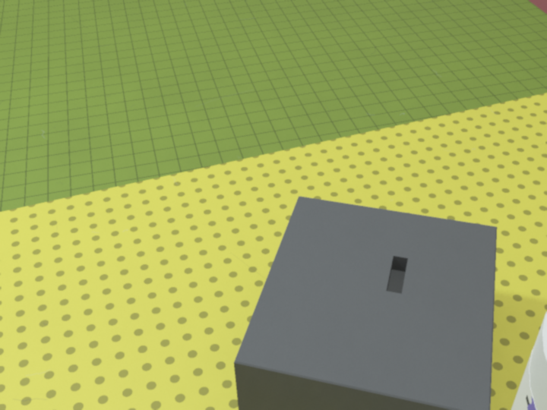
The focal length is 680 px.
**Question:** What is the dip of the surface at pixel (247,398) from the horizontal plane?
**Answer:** 90°

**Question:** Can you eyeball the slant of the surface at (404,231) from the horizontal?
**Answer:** 0°

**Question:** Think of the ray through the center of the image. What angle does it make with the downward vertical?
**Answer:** 50°

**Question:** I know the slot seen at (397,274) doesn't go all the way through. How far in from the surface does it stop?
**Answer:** 7 mm

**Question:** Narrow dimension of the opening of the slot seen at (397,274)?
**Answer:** 6 mm

